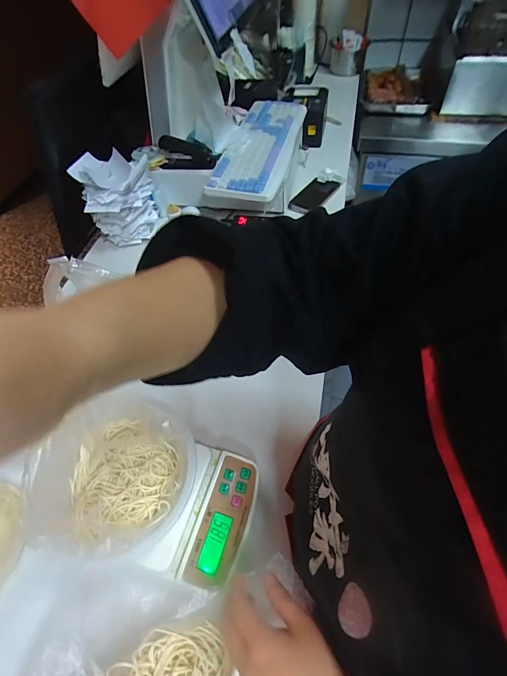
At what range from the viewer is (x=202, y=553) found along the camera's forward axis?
416 millimetres

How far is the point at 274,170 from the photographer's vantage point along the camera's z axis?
75.4cm

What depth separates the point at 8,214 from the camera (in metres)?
2.259

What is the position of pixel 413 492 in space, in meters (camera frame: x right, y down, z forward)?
(0.098, 0.094, 0.212)

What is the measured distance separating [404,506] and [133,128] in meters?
0.870

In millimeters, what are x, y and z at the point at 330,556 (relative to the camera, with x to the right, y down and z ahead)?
(65, 186, 295)

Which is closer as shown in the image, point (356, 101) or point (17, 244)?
point (356, 101)

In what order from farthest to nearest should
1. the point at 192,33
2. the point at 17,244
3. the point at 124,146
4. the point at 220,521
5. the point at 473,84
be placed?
1. the point at 17,244
2. the point at 473,84
3. the point at 124,146
4. the point at 192,33
5. the point at 220,521

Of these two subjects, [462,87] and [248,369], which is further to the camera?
[462,87]

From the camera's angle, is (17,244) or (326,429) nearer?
(326,429)

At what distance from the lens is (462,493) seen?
7.37 inches

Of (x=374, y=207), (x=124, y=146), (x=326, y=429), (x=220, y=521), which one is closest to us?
(x=374, y=207)

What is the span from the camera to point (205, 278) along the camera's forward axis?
0.206 m

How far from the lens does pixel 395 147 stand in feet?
3.686

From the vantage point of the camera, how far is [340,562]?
0.281 metres

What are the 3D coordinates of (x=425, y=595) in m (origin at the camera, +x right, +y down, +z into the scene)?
(0.092, 0.138, 0.185)

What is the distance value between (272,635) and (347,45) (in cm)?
166.2

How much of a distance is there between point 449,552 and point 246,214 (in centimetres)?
77.4

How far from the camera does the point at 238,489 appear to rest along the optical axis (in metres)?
0.456

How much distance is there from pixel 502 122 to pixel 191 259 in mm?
1342

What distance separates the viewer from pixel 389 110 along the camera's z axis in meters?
1.184

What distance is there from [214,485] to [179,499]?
0.221 feet

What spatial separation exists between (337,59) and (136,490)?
1522 millimetres
